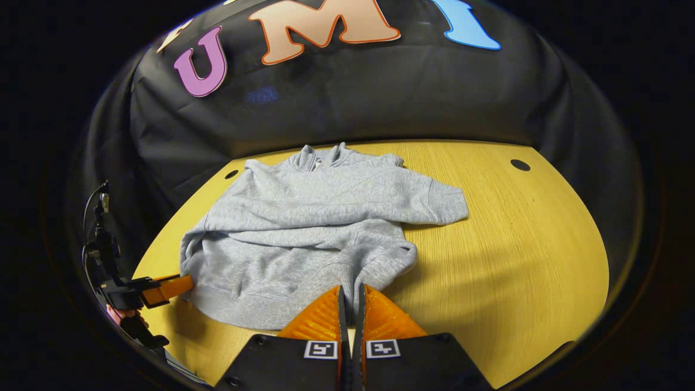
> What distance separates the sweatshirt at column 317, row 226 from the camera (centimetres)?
25.3 centimetres
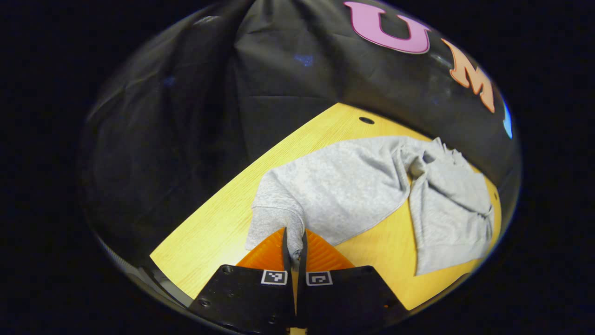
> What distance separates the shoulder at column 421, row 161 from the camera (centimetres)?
19.5 centimetres
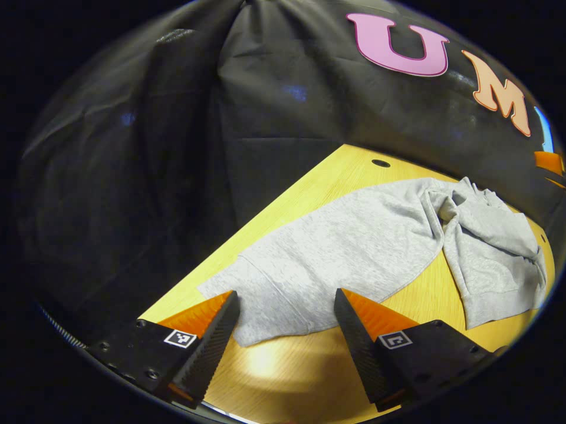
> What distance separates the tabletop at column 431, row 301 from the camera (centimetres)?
13.3 centimetres
